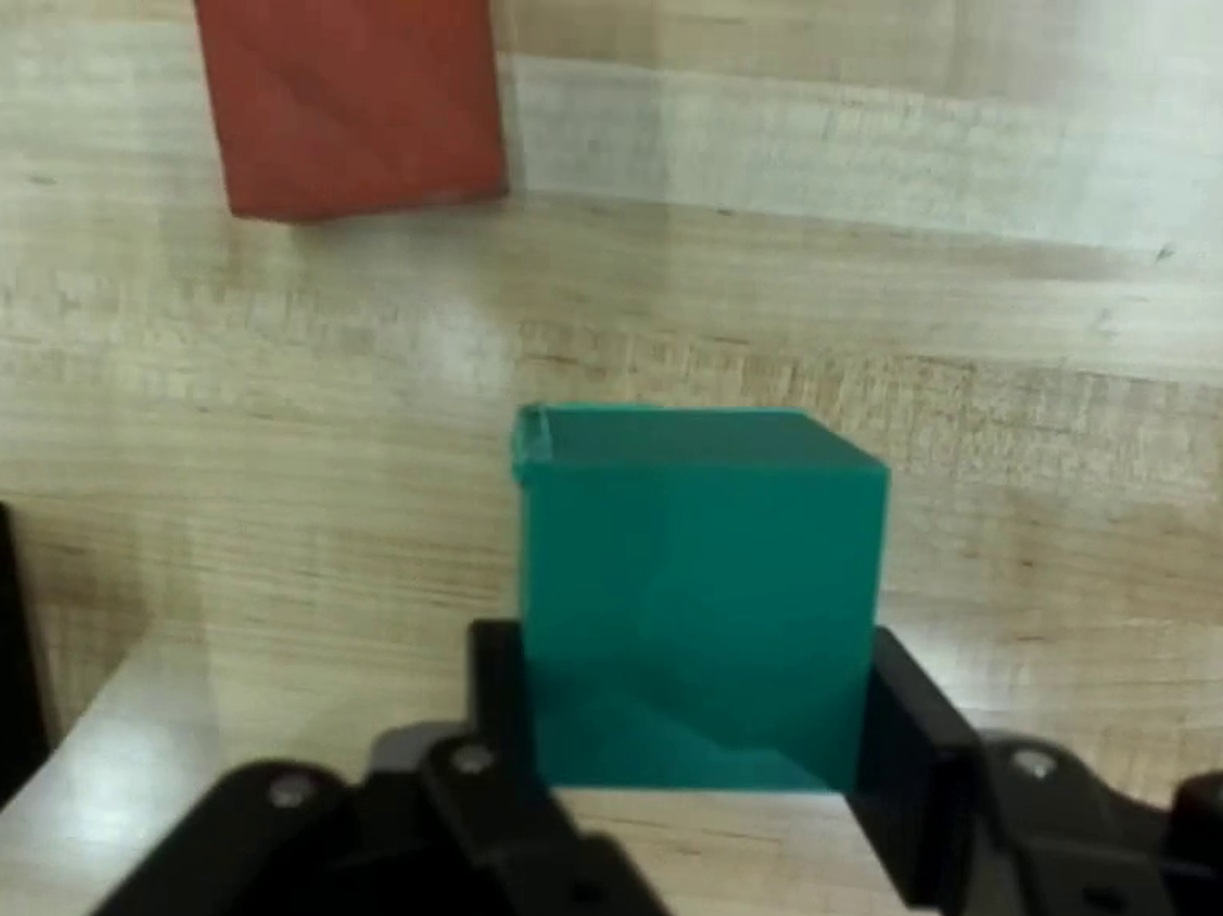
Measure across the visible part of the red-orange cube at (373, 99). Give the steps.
Physical span: about 4.7 cm
Edges: (212, 115), (498, 87)
Span in the image = sqrt((498 - 212)^2 + (115 - 87)^2) = 287 px
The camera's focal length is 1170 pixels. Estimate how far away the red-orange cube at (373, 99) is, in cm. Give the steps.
Distance = focal length * physical span / span in the image = 1170 * 4.7 / 287 = 19.2 cm
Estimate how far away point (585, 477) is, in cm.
14.8
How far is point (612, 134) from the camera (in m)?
0.245
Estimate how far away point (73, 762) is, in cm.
29.2
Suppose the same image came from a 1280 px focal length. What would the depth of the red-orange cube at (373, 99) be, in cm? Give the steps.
Distance = focal length * physical span / span in the image = 1280 * 4.7 / 287 = 21.0 cm
